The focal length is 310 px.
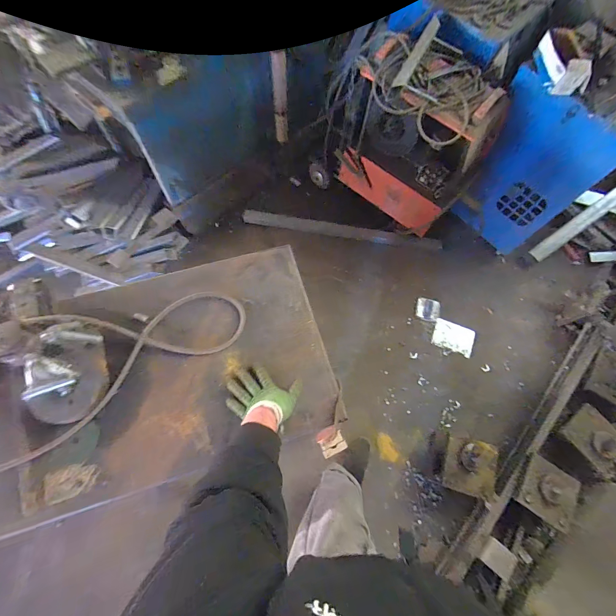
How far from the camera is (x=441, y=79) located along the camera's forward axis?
113.3 cm

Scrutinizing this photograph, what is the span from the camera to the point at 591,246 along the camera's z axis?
5.385 ft

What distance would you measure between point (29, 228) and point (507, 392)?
2347 mm

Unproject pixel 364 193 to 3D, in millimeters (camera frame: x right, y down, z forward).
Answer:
(291, -592, 1599)

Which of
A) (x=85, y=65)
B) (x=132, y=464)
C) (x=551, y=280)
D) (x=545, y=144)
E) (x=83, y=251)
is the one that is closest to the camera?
(x=132, y=464)

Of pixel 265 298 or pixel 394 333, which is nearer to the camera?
pixel 265 298

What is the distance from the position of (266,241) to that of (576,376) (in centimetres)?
151.5

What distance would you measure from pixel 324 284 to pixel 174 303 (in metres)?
0.878

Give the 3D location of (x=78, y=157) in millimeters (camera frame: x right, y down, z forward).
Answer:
(-1017, -667, 1372)

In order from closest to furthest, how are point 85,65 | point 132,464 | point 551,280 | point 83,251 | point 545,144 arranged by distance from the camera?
1. point 132,464
2. point 85,65
3. point 545,144
4. point 83,251
5. point 551,280

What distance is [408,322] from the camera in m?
1.490

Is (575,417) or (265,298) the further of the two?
(575,417)

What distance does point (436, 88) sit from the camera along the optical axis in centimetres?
111.1

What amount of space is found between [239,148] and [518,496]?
6.099 ft

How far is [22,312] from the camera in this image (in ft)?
2.302

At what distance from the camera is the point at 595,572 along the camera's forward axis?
1022 millimetres

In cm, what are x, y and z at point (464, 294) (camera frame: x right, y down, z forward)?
(85.6, -7.3, 168.9)

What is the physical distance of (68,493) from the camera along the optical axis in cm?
62.3

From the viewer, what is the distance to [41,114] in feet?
4.407

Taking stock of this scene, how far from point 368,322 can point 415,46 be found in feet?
3.530

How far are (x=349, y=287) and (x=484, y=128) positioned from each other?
793 millimetres

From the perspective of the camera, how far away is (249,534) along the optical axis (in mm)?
291

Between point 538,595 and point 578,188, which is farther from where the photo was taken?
point 578,188
